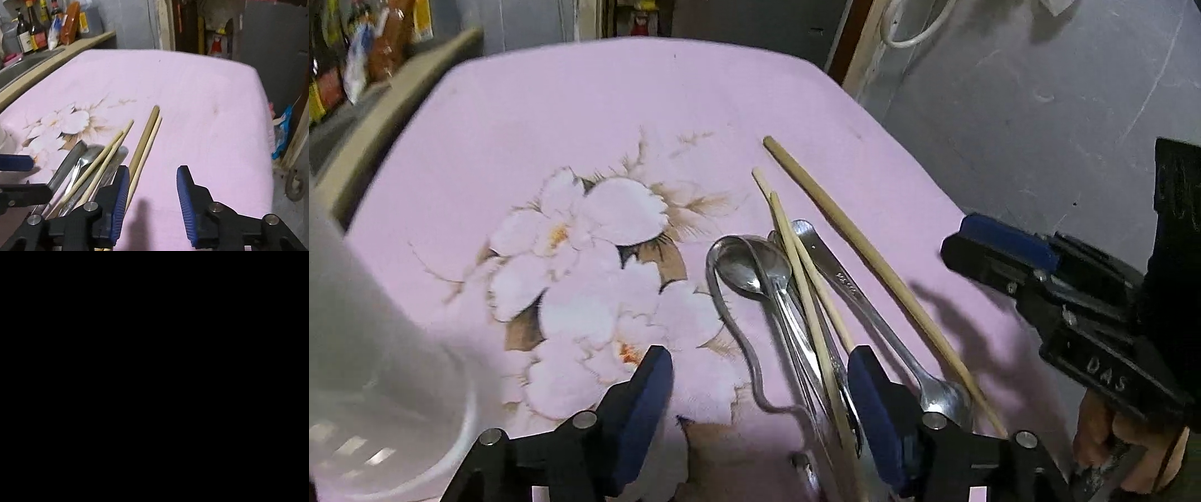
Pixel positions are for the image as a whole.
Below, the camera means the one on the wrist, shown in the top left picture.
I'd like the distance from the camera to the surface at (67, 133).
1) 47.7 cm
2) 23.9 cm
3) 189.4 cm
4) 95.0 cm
2
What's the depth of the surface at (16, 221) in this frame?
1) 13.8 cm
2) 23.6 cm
1
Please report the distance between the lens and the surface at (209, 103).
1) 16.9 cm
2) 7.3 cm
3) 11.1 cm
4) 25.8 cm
4
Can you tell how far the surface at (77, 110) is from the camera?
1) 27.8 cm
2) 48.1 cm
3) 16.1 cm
1
